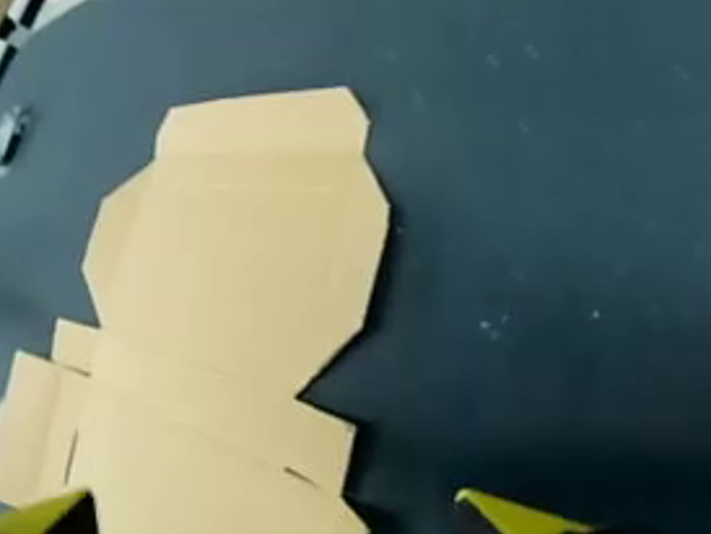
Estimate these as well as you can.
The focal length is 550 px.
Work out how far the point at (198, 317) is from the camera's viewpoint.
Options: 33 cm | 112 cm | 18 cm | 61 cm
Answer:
33 cm
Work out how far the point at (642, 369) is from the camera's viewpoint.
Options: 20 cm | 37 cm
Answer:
20 cm
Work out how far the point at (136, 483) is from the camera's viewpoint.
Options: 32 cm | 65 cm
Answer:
32 cm
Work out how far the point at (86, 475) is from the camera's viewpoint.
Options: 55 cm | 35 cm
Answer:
35 cm
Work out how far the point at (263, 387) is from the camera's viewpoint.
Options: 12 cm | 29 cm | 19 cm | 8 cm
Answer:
29 cm
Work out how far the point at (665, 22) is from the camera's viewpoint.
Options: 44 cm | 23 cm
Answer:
23 cm
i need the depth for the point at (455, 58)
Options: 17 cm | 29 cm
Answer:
29 cm
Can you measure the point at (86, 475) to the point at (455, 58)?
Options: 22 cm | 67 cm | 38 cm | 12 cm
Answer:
38 cm
